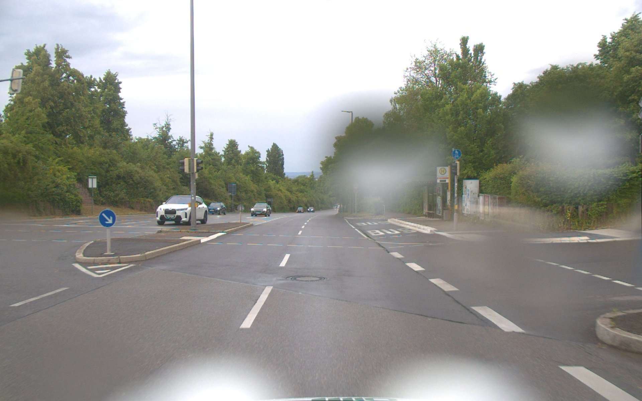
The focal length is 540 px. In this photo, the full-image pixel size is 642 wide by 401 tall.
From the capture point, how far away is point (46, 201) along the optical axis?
117 feet

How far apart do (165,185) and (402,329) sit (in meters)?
53.4

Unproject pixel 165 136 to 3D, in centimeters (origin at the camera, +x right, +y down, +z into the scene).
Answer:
(-2016, -726, 6775)

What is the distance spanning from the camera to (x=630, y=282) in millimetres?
9426

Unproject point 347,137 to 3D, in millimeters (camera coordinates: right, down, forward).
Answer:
(2304, -6255, 58968)

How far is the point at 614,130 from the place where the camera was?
69.6 feet

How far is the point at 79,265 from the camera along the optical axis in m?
12.1

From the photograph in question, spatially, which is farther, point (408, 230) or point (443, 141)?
point (443, 141)

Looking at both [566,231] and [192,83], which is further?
[192,83]

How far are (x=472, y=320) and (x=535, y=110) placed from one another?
26163 mm

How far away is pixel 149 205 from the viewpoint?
5163 cm

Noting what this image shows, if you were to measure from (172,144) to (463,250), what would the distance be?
59196 mm

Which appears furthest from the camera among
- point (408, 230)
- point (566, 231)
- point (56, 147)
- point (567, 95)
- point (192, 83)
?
point (56, 147)

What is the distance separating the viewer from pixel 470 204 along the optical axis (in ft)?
100

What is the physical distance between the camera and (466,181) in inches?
1236

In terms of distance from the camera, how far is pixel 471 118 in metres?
32.4

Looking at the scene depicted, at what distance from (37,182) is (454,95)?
90.1ft

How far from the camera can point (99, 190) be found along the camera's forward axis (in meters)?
49.1

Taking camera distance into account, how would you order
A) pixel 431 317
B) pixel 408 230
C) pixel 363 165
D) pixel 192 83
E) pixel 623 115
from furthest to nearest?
pixel 363 165 > pixel 408 230 > pixel 192 83 > pixel 623 115 > pixel 431 317

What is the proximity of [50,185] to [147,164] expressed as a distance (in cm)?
2106

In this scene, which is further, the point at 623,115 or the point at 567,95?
the point at 567,95

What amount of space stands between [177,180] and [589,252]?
52883 mm

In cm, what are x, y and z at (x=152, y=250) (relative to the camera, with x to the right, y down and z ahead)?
(-456, 133, 1422)
